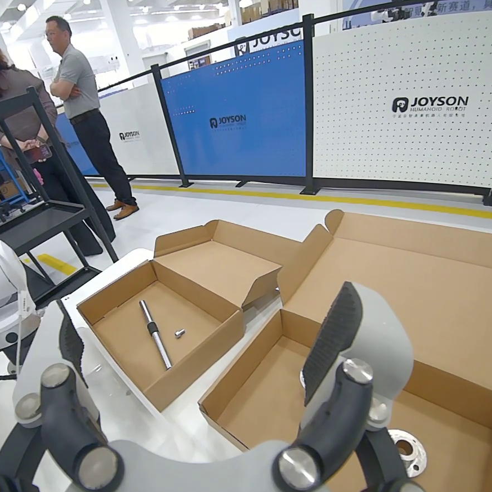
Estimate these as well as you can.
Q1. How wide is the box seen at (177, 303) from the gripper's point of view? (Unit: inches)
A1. 8.5 inches

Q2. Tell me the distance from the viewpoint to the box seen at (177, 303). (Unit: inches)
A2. 23.7 inches

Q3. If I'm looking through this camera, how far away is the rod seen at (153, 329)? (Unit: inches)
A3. 21.4 inches

